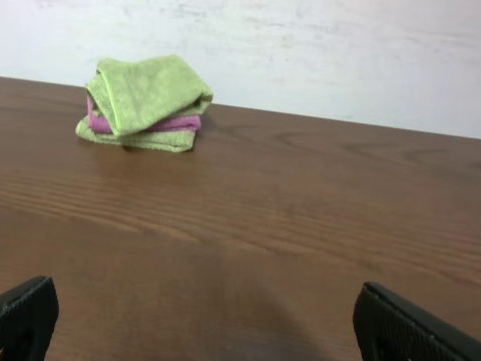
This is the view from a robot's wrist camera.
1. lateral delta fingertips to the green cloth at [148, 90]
3.0 inches left
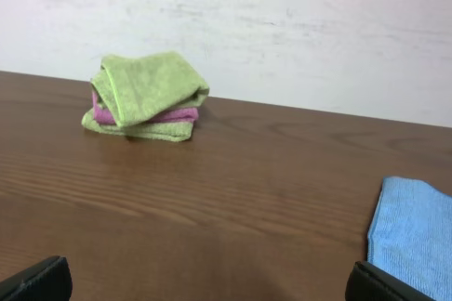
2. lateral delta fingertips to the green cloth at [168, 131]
2.3 inches left
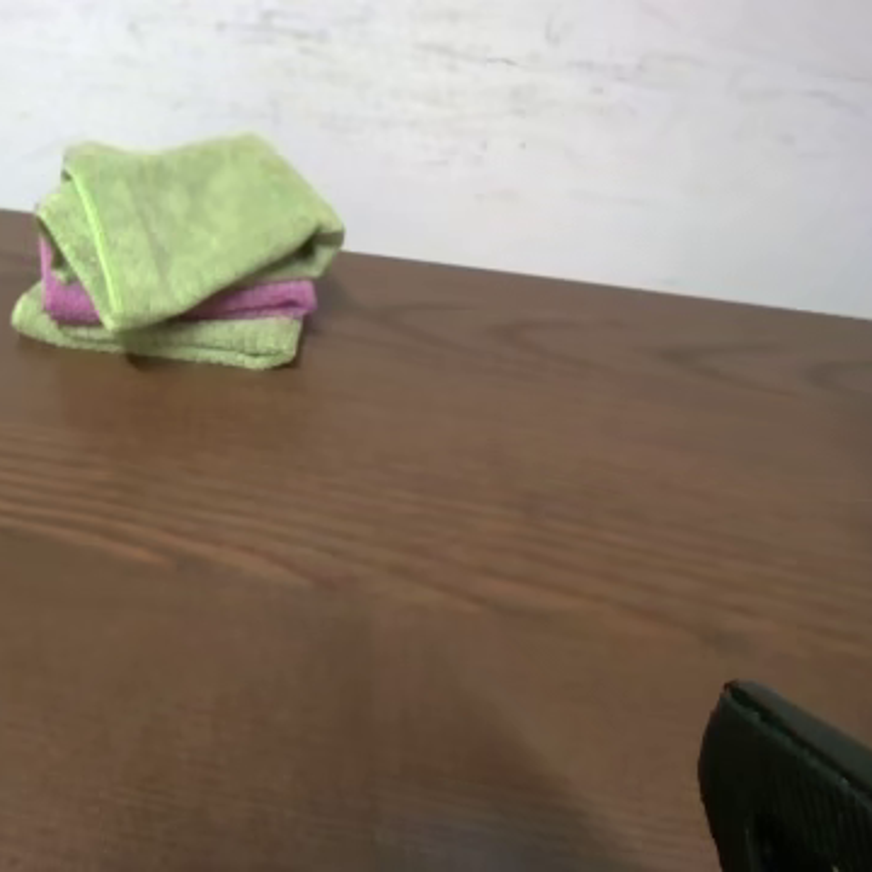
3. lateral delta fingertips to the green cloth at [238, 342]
2.3 inches left
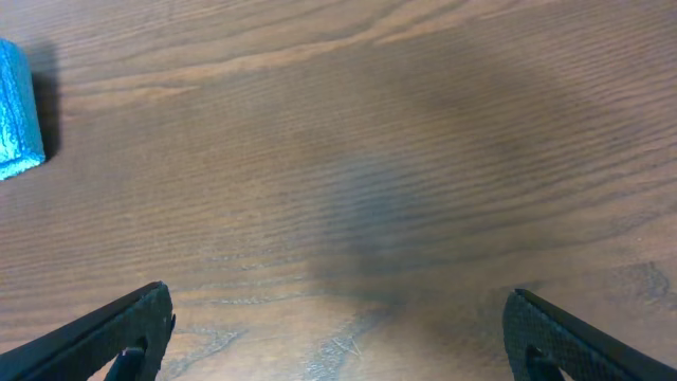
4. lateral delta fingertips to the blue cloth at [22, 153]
8.9 inches left
